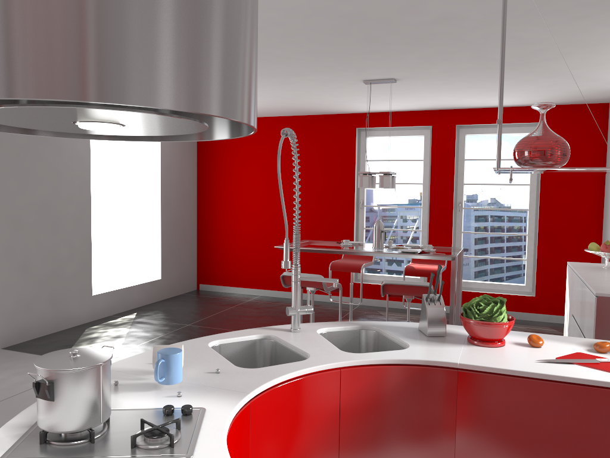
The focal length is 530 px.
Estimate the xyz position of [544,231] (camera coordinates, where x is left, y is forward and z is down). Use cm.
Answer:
(-289, 637, 3)

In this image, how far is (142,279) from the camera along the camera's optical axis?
286 inches

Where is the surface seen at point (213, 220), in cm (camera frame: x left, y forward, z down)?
(139, 801, -12)

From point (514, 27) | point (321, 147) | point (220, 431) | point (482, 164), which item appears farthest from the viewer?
point (321, 147)

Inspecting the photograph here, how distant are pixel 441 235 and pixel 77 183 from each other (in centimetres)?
443

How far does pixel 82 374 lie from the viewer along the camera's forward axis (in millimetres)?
1311

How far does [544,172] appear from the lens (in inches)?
90.0

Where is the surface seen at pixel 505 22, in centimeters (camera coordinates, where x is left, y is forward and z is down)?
(-90, 238, -93)

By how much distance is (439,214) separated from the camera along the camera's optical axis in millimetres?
6804

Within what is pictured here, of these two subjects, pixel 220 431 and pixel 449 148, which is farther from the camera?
pixel 449 148

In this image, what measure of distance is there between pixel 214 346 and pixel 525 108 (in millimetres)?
5461

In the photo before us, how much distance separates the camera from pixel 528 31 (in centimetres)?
347

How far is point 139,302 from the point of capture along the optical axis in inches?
272

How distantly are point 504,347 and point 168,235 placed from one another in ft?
19.4

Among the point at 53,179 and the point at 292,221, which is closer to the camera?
the point at 53,179

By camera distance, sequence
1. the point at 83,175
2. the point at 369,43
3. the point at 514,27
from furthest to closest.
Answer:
the point at 83,175
the point at 369,43
the point at 514,27

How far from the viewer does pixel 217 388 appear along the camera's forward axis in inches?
68.0

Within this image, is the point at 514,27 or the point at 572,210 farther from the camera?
the point at 572,210

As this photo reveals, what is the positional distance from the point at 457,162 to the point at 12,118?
250 inches

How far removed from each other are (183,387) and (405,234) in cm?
566

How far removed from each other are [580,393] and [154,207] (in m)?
6.27

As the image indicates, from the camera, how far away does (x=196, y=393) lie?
168 centimetres

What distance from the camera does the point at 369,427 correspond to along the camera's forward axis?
207 cm
